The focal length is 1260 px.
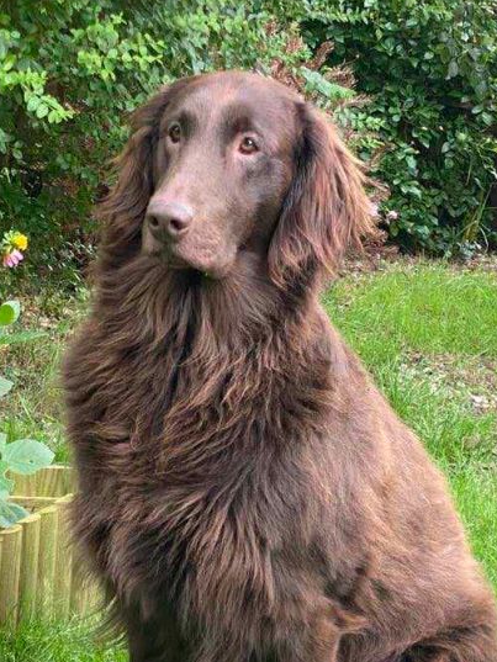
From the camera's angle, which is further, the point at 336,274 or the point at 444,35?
the point at 444,35

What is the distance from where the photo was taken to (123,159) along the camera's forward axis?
115 inches

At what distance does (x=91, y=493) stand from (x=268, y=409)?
0.43 metres

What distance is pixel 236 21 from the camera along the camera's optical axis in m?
4.73

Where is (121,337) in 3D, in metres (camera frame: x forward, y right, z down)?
(2.74, -0.28, 0.01)

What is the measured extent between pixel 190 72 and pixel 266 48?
631 mm

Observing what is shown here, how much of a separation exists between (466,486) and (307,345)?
2163 millimetres

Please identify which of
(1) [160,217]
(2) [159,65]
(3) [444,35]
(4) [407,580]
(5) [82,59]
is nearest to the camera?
(1) [160,217]

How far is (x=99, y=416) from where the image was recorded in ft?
8.99

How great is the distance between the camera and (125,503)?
2.64 meters

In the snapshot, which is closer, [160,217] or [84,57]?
[160,217]

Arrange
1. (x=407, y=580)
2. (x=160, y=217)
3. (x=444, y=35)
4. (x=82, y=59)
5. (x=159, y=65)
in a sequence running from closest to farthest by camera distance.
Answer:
1. (x=160, y=217)
2. (x=407, y=580)
3. (x=82, y=59)
4. (x=159, y=65)
5. (x=444, y=35)

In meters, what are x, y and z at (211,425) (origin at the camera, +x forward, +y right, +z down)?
(2.63, -0.08, 0.20)

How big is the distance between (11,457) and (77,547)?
1.19 ft

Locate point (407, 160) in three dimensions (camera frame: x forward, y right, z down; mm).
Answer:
(8311, 1014, -1082)

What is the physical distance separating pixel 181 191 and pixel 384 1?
6343 millimetres

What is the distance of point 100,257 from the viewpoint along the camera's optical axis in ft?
9.31

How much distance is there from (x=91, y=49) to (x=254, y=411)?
2.02 metres

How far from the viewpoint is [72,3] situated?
4.02 metres

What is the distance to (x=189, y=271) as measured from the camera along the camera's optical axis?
2661 millimetres

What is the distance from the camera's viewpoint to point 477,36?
8.35 metres

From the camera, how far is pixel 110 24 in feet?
13.3
